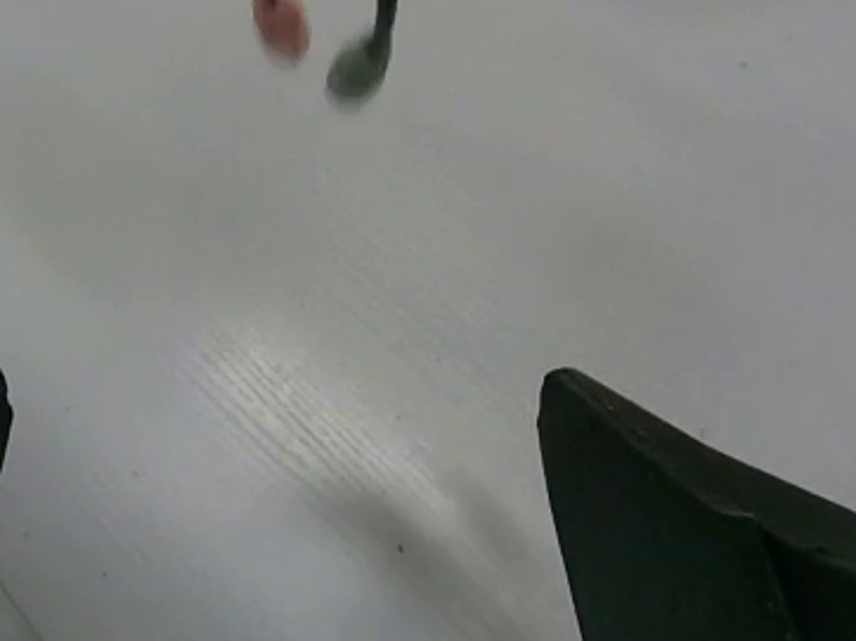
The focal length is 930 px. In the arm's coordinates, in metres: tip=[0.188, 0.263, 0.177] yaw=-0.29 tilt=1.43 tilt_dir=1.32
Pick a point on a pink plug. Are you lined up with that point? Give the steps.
Pink plug: at (287, 39)
Going straight down, the gripper lands at: (423, 604)
Offset right in the picture: about -0.041 m
Offset up in the picture: about 0.233 m
Picture right, in the arm's axes = (cos(yaw), sin(yaw)) = (cos(-0.29), sin(-0.29)) = (0.958, -0.286)
Picture up, in the arm's axes = (-sin(yaw), cos(yaw)) = (0.286, 0.958)
Move = offset right * picture right + offset up * picture up = -0.041 * (0.958, -0.286) + 0.233 * (0.286, 0.958) = (0.027, 0.235) m
New position = tip + move = (0.188, 0.263) + (0.027, 0.235) = (0.215, 0.498) m
Length of the move = sqrt(0.027^2 + 0.235^2) = 0.237 m
Lined up (within 0.02 m)? 0.237 >= 0.02, so no
